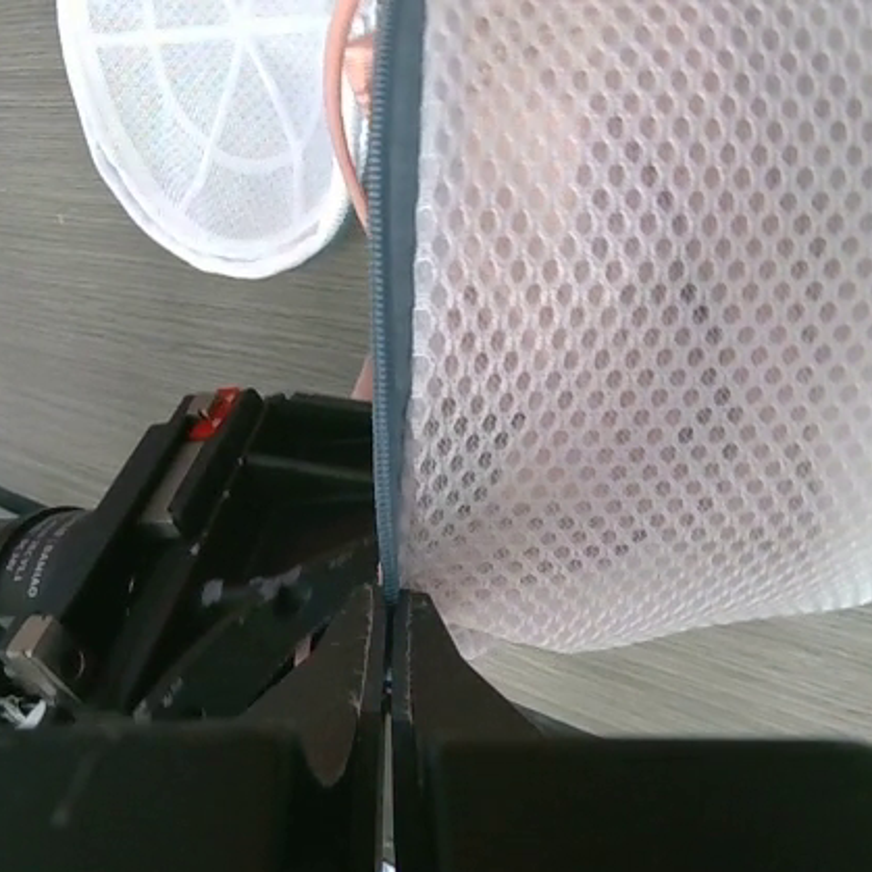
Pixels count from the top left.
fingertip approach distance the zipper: 4.2 cm
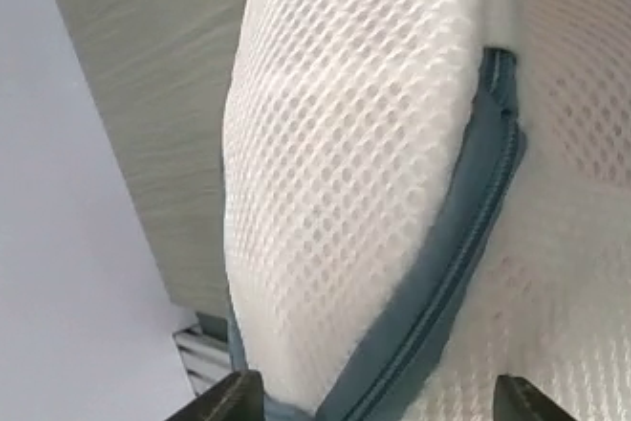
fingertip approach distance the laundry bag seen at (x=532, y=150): 3.7 cm
